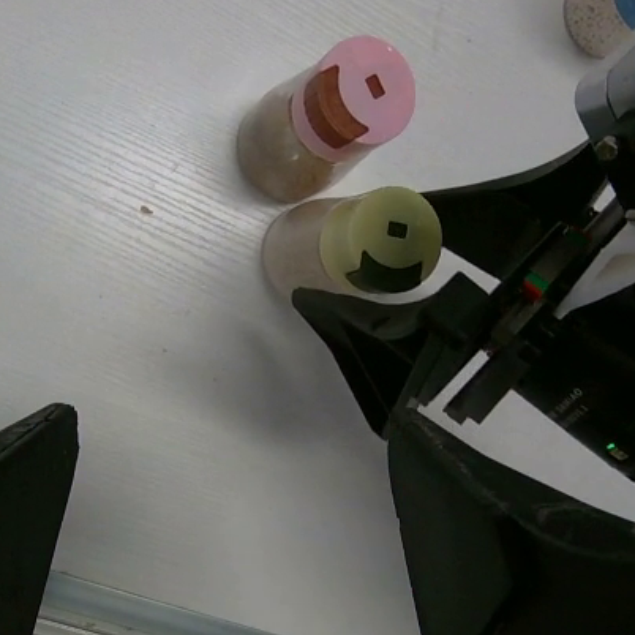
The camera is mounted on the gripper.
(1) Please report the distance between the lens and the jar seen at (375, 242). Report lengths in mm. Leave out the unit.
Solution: 274
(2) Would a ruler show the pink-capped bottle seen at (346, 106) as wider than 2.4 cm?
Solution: yes
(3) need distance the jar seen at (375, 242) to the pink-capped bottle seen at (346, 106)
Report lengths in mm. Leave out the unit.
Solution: 59
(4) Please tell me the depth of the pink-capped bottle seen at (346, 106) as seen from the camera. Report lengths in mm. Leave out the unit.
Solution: 263
